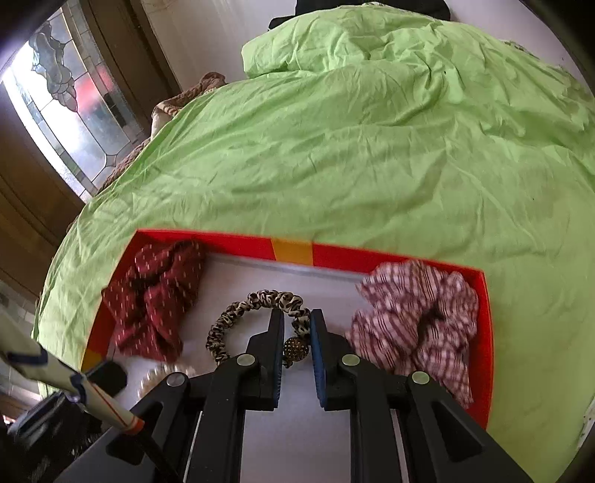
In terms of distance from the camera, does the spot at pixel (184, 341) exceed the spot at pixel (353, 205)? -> No.
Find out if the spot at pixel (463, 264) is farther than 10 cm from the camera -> Yes.
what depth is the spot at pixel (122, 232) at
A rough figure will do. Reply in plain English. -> The spot at pixel (122, 232) sits about 21 cm away.
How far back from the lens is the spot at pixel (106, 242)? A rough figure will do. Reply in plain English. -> It's about 21 cm away.
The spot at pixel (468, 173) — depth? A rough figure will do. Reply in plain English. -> It's about 18 cm away.
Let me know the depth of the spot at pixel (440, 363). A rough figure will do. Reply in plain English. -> Maybe 8 cm.
